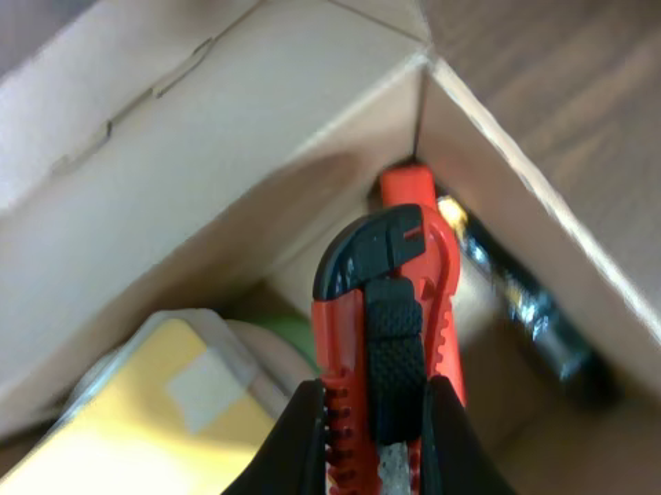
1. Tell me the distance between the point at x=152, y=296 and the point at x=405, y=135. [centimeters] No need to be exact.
Roughly 10 cm
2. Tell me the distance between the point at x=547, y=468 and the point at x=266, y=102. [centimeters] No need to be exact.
Roughly 17 cm
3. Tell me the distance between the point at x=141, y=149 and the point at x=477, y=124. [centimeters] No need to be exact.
Roughly 13 cm
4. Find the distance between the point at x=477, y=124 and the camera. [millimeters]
Roughly 113 mm
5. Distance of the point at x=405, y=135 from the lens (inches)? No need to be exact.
Roughly 7 in
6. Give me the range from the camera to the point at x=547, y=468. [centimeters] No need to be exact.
Roughly 16 cm
